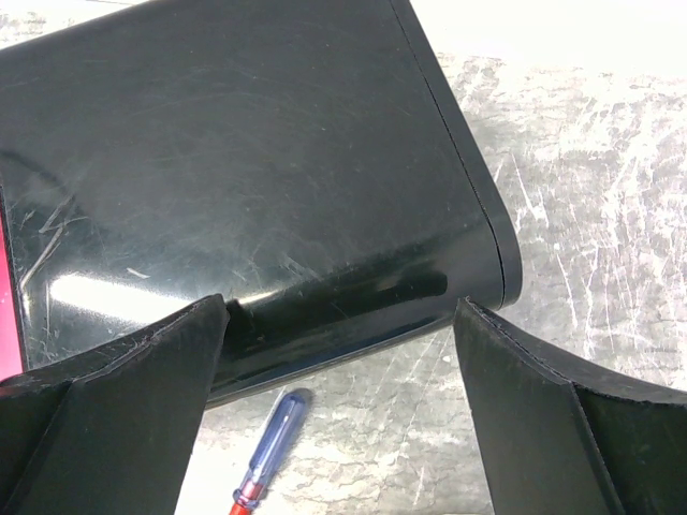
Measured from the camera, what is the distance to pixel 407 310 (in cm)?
16.0

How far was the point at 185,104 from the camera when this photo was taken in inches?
6.82

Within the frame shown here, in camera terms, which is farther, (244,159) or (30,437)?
(244,159)

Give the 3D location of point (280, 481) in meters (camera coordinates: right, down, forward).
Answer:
(-0.052, 0.167, 0.310)

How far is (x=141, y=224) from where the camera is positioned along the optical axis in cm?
16.2

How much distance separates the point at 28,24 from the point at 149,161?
39.7 centimetres

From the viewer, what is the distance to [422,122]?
6.45 inches

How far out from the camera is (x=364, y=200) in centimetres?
15.9

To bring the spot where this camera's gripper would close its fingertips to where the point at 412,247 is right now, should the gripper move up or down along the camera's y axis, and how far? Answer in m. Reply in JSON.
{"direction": "up", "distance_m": 0.021}

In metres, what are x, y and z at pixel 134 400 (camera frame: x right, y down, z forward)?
(-0.047, 0.031, 0.090)

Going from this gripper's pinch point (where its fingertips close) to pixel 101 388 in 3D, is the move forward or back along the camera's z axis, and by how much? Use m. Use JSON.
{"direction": "back", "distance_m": 0.070}

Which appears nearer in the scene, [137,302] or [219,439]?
[137,302]

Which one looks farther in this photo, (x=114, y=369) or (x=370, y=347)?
(x=370, y=347)

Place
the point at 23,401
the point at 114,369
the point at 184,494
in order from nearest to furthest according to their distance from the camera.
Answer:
the point at 23,401, the point at 114,369, the point at 184,494

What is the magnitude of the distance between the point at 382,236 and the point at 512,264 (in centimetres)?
5.0

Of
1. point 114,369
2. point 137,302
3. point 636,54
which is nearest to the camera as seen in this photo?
point 114,369

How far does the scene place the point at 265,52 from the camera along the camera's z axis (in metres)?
0.176

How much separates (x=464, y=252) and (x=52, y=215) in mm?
161

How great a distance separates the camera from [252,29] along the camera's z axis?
0.588 ft

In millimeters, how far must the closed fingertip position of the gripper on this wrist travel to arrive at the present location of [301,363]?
30

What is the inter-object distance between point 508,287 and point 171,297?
0.417ft

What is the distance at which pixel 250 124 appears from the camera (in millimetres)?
169

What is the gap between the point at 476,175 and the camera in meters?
0.158

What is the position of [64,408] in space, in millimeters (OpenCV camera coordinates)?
(-47, 25, 69)

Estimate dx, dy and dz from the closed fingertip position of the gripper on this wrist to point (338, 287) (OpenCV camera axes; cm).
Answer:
(0.1, -0.7, 0.5)

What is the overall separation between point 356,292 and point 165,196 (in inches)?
3.29

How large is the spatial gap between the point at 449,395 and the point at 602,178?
219 millimetres
